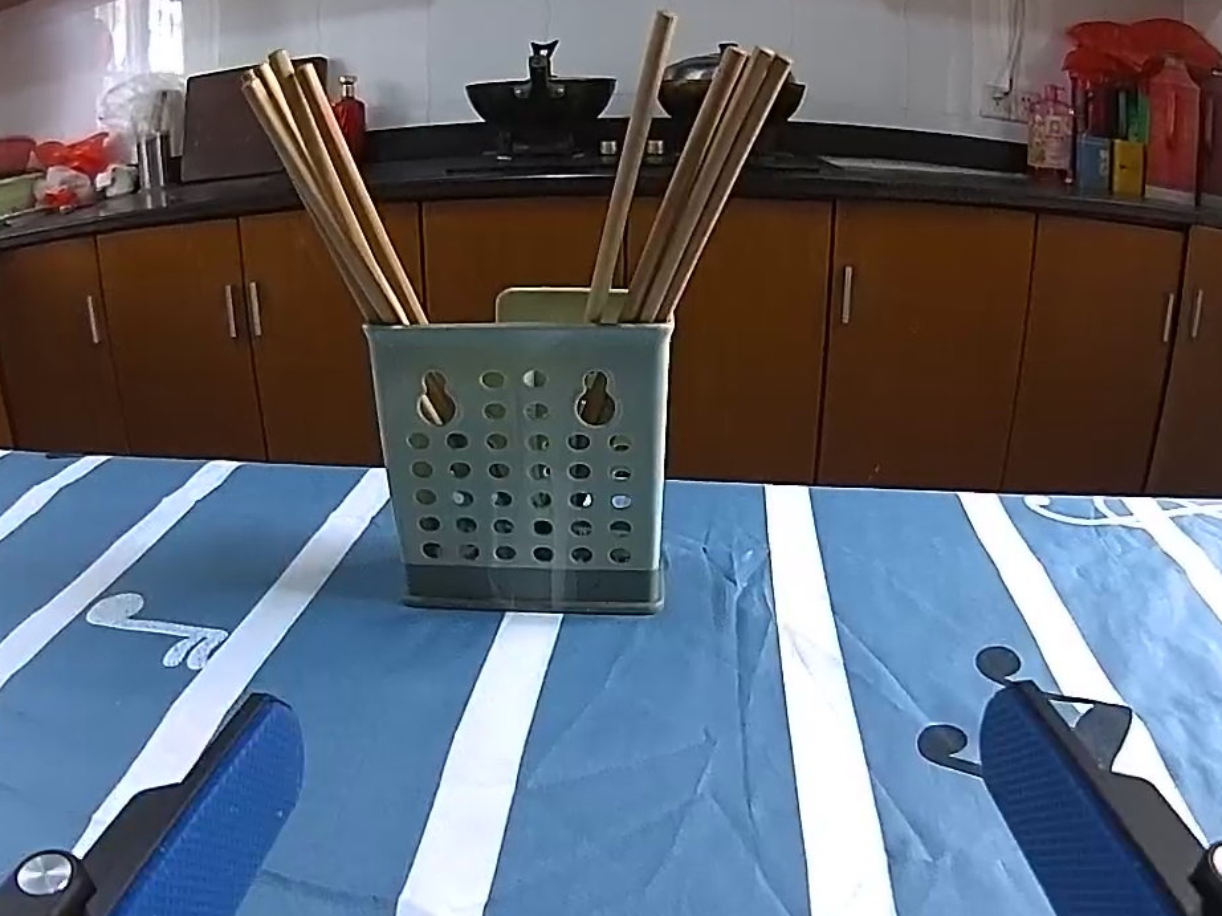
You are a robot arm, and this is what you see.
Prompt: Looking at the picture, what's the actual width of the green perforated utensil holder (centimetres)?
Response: 12.7 cm

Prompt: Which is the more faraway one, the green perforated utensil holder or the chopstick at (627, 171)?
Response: the green perforated utensil holder

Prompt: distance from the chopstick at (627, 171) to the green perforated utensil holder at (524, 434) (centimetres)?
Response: 12.5 cm

